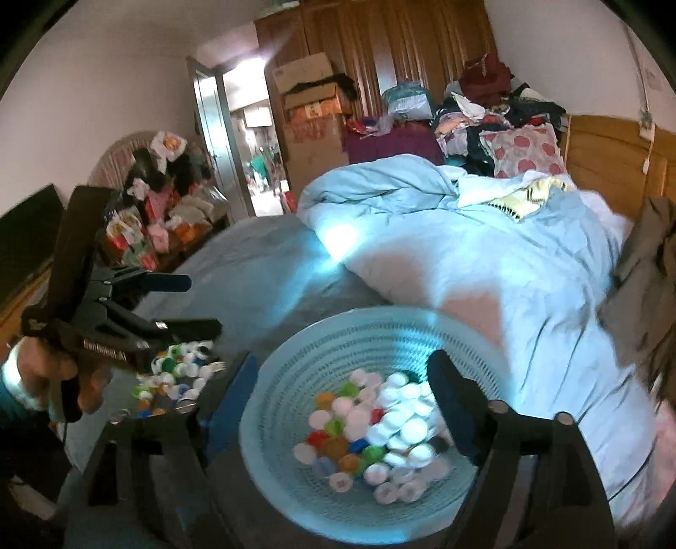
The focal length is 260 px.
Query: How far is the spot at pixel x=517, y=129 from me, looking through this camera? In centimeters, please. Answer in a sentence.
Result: The range from the camera to the spot at pixel x=517, y=129 is 93.6 cm.
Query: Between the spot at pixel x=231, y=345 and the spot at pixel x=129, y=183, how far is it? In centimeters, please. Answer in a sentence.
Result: In the real scene, the spot at pixel x=129, y=183 and the spot at pixel x=231, y=345 are separated by 176.7 cm, point to point.
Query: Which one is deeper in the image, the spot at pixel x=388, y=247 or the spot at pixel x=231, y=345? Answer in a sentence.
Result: Of the two, the spot at pixel x=231, y=345 and the spot at pixel x=388, y=247, the farther is the spot at pixel x=388, y=247.
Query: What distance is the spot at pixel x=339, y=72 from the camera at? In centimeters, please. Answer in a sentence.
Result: The range from the camera to the spot at pixel x=339, y=72 is 135.3 cm.
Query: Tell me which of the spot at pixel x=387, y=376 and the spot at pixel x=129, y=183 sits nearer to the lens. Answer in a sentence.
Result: Out of the spot at pixel x=387, y=376 and the spot at pixel x=129, y=183, closest to the camera is the spot at pixel x=387, y=376.
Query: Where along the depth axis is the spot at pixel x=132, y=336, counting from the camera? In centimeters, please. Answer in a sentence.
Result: The range from the camera to the spot at pixel x=132, y=336 is 12.5 cm.
